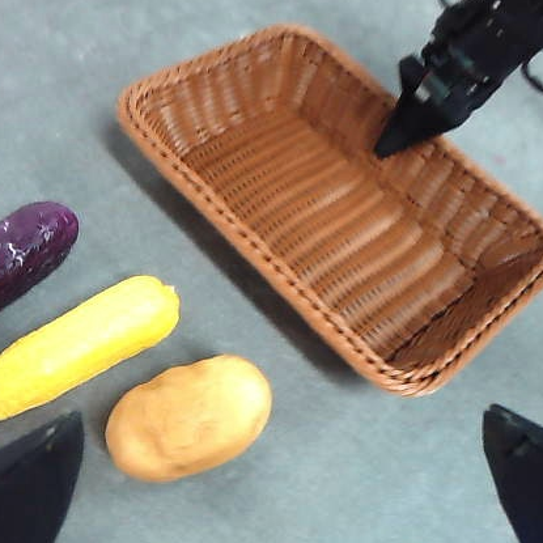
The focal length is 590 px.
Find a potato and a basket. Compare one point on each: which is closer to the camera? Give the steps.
Potato: pixel (187, 416), depth ≈ 31.3 cm
Basket: pixel (315, 215), depth ≈ 46.8 cm
Depths: 31.3 < 46.8
Closer: potato
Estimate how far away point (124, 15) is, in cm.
55.4
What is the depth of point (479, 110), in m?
0.579
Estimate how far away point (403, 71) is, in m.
0.427
